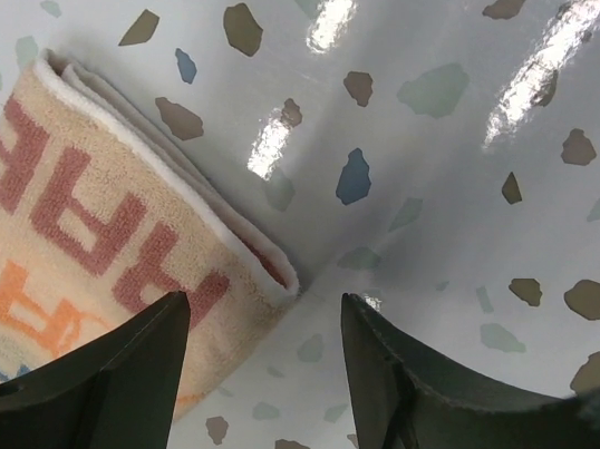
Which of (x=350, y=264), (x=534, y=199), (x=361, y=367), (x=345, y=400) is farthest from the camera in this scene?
(x=345, y=400)

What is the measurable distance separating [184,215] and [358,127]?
0.215 ft

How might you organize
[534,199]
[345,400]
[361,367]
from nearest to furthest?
[361,367], [534,199], [345,400]

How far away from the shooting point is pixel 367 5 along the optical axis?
0.128 m

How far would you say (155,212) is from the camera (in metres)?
0.152

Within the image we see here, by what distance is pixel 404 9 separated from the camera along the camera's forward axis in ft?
0.413

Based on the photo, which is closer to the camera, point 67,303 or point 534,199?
point 534,199

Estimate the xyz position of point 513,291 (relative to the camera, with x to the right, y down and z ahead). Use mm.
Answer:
(73, 23, 150)

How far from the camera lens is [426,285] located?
6.19 inches

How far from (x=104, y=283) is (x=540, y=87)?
0.163 m

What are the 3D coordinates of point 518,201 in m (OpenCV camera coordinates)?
(0.069, -0.007, 0.138)

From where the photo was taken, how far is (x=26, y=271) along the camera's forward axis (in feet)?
0.572

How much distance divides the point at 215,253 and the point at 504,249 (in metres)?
0.097

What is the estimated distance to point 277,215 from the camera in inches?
6.37

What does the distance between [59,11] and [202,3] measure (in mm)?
57

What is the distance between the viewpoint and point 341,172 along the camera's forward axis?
0.490ft

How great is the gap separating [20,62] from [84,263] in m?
0.082

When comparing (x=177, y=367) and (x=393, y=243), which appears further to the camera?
(x=393, y=243)

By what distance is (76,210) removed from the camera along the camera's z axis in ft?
0.517

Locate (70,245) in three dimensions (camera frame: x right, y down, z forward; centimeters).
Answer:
(-8.8, 0.8, 16.4)

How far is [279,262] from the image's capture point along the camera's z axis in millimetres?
158

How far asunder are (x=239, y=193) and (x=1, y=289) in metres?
0.116

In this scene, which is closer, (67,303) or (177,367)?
(177,367)
